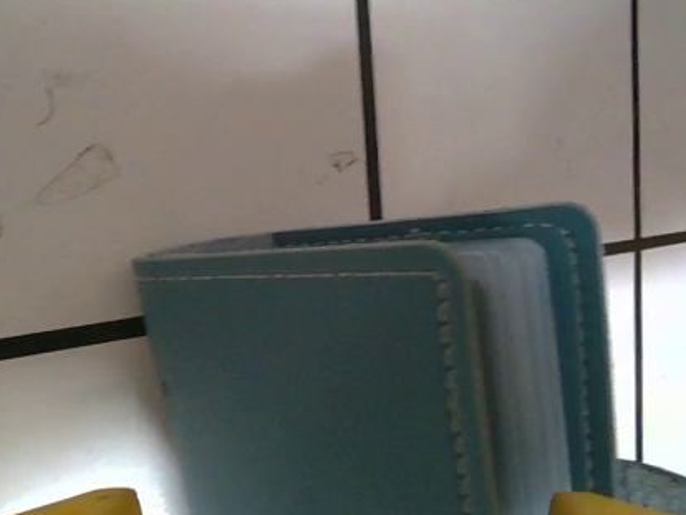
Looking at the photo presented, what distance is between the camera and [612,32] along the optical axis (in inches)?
7.75

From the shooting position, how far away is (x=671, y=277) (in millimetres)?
220

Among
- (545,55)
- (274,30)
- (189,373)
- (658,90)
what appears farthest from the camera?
(658,90)

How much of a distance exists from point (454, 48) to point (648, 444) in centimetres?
14.7

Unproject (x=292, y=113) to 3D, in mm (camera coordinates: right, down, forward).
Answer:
(-11, -31, 142)

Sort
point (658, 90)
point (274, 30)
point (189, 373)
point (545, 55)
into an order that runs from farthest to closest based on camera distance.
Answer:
point (658, 90) → point (545, 55) → point (274, 30) → point (189, 373)

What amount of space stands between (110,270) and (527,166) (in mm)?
114

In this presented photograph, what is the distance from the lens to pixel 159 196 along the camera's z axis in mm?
128

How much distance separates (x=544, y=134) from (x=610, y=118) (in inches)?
1.16

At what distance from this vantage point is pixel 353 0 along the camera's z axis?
0.15m

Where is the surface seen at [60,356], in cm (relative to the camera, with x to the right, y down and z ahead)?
(-5.2, 1.8, 11.9)

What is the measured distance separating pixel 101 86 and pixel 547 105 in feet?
0.39

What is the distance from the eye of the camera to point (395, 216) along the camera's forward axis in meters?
0.16

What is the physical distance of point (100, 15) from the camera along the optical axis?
0.12 meters

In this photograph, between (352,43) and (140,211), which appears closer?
(140,211)

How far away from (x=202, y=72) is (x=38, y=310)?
56 mm

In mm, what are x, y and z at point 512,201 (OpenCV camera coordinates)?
(46, -15, 178)

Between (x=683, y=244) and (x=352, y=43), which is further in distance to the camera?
(x=683, y=244)

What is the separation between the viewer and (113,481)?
0.411 ft

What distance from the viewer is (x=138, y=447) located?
12.8 centimetres

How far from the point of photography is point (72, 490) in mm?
121

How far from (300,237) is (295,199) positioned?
0.01m

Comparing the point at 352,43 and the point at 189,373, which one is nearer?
the point at 189,373
